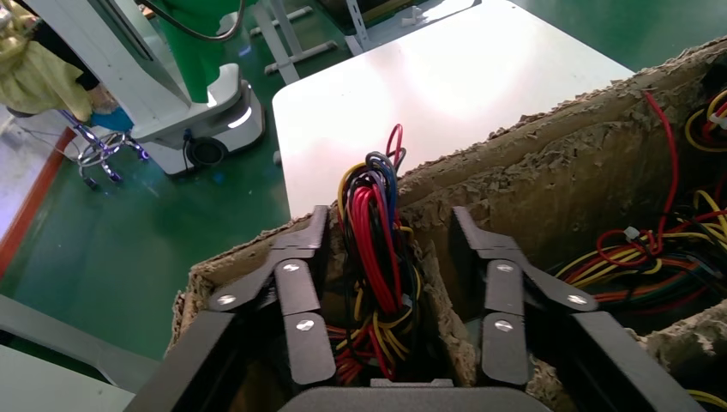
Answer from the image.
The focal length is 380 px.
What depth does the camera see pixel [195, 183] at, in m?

Depth: 2.00 m.

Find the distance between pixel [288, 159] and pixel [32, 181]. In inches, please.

Approximately 103 in.

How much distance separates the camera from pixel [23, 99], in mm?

That's 1690 mm.

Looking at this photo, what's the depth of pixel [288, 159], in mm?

About 695 mm.

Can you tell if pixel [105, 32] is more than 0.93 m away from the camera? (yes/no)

yes

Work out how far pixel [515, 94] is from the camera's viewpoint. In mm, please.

Roughly 612 mm.

